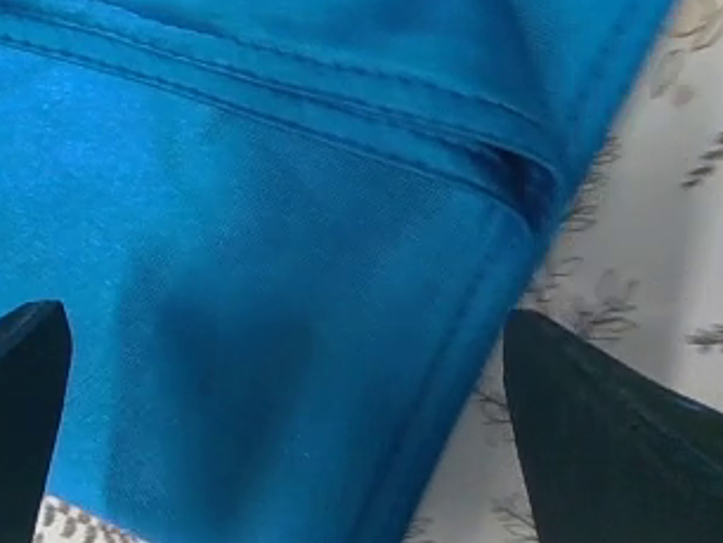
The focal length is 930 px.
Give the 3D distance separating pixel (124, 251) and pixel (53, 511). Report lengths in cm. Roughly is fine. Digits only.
7
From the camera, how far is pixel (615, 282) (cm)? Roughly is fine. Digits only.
16
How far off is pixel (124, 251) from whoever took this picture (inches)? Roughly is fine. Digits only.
7
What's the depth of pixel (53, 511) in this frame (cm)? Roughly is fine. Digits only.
21
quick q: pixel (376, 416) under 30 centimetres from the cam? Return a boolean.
true
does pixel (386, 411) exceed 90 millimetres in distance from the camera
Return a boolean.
true
